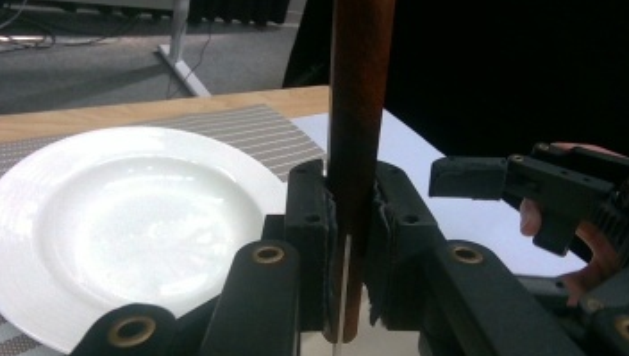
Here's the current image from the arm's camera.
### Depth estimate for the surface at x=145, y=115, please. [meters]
Around 0.442 m.

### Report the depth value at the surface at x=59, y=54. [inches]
The camera is 62.1 in from the surface at x=59, y=54.

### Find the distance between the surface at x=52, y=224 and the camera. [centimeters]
About 25.6 cm.

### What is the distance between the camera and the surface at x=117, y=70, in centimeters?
Somewhere near 162.3 cm.

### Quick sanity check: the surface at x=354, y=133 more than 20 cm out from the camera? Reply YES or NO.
NO.

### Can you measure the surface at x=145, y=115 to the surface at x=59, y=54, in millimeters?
~1490 mm

